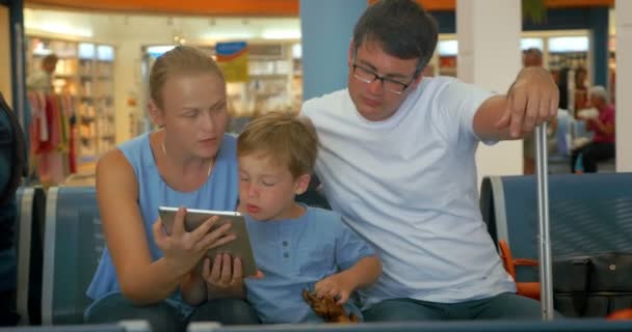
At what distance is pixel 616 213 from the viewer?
2.99m

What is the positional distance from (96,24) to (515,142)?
1472cm

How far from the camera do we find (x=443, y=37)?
655 inches

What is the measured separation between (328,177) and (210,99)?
42 cm

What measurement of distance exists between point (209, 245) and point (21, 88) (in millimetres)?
11028

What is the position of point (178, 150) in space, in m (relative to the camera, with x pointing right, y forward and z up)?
(-0.36, 2.32, 0.04)

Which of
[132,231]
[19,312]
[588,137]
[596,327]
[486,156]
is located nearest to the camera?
[596,327]

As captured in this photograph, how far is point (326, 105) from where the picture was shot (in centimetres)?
252

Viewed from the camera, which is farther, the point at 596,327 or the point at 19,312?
the point at 19,312

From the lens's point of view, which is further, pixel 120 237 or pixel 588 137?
pixel 588 137

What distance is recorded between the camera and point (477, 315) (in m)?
2.33

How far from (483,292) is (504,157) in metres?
3.46

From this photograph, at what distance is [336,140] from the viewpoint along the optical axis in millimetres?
2453

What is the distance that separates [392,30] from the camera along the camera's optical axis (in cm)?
226

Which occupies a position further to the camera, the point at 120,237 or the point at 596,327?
the point at 120,237

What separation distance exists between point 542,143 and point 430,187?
0.49 m

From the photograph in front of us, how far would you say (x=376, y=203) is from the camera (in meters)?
2.35

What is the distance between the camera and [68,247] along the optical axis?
9.15 feet

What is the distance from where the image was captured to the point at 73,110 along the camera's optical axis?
643 inches

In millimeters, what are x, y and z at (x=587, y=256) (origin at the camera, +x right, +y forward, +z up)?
(799, 2621, -267)

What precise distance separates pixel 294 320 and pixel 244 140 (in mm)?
475

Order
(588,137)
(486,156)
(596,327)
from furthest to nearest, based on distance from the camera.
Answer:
(588,137) > (486,156) > (596,327)

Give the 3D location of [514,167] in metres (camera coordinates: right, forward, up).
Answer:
(1.27, 5.71, -0.01)
